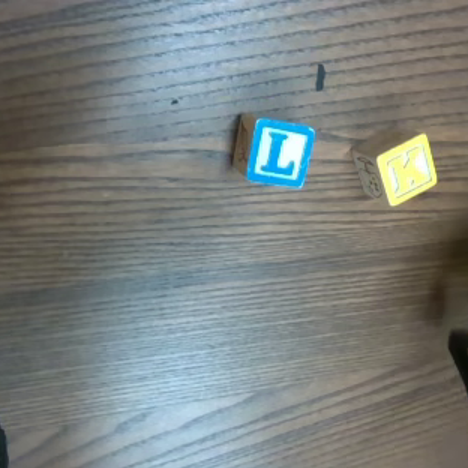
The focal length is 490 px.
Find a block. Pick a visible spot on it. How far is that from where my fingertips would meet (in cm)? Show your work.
Where the fingertips would meet: at (247, 443), depth ≈ 9.5 cm
Block: at (275, 143), depth ≈ 23.2 cm
Forward = object depth − fingertip depth = 23.2 − 9.5 = 13.7 cm
Right of the fingertips ≈ 1.2 cm
Down from the fingertips ≈ -9.5 cm
Straight-line distance = √(forward² + right² + down²) = √(13.7² + 1.2² + (-9.5)²) = 16.7 cm
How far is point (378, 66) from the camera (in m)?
0.262
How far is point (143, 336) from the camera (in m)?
0.286
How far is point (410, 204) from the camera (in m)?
0.299
